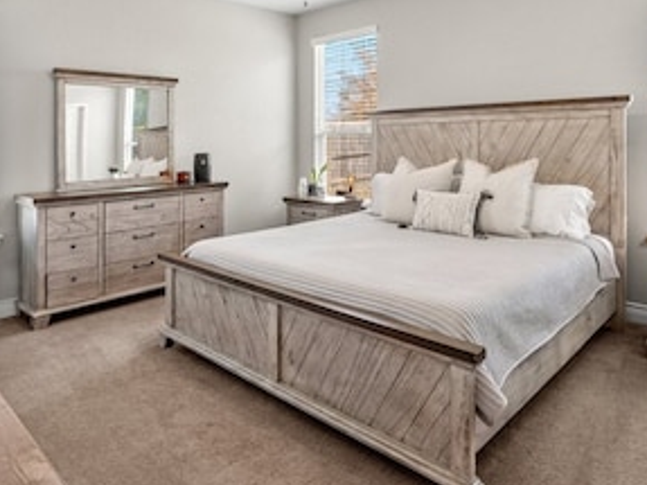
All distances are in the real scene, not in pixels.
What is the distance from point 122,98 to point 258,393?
9.78 feet

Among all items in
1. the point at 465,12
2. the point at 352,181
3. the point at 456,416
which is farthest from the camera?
the point at 352,181

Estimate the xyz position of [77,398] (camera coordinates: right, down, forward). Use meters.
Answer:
(-1.26, 0.76, 2.95)

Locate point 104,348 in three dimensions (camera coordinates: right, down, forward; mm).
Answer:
(-1378, 622, 3573)

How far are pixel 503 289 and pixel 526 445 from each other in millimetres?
670

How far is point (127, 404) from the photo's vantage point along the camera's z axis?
2.86 metres

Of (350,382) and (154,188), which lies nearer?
(350,382)

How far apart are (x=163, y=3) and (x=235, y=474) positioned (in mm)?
4066

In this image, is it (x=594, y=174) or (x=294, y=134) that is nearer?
(x=594, y=174)

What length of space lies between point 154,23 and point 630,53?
12.8 feet

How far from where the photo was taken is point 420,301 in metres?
2.24

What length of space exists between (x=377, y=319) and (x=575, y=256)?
4.67ft

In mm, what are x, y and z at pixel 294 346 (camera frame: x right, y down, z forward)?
(-140, 456, 2680)

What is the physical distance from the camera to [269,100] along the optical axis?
5763 millimetres

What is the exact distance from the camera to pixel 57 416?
278 centimetres

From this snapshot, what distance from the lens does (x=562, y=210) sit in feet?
11.4

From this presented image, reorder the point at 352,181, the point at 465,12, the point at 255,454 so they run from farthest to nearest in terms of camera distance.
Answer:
the point at 352,181, the point at 465,12, the point at 255,454

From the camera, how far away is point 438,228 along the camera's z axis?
12.0 feet

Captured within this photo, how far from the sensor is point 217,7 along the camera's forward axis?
5.11 m

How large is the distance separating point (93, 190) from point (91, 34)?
1.31 m

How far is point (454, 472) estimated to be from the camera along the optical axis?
2.11 metres

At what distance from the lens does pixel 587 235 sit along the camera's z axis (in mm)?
3519
